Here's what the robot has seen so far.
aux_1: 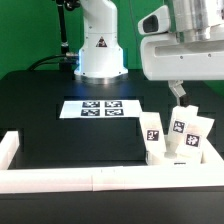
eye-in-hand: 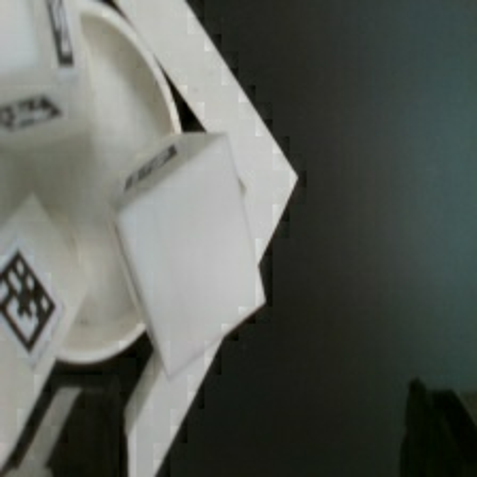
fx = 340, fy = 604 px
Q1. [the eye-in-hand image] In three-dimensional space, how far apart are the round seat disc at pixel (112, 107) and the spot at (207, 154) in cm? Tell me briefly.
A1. ~9.6 centimetres

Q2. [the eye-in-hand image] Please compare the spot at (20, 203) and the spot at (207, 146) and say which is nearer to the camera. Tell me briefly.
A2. The spot at (207, 146), I think.

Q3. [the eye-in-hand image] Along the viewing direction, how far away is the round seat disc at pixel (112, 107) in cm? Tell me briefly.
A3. Estimated at 17.4 centimetres.

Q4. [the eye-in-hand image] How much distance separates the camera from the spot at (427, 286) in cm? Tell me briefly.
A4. Its depth is about 23.7 centimetres.

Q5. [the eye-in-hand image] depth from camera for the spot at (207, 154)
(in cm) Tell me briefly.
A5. About 10.1 centimetres from the camera.

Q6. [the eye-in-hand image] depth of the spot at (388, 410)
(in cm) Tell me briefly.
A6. 24.7 centimetres.

